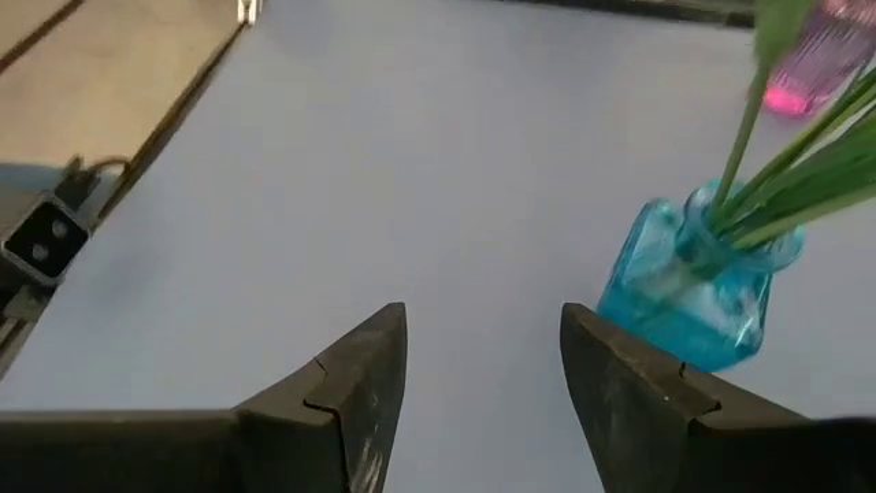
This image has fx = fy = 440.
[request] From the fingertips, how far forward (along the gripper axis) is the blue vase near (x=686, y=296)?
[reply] Still 77 mm.
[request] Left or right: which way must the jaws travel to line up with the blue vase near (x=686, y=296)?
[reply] My answer: right.
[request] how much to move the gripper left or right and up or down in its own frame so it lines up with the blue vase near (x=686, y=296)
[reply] Go 95 mm right and 32 mm down.
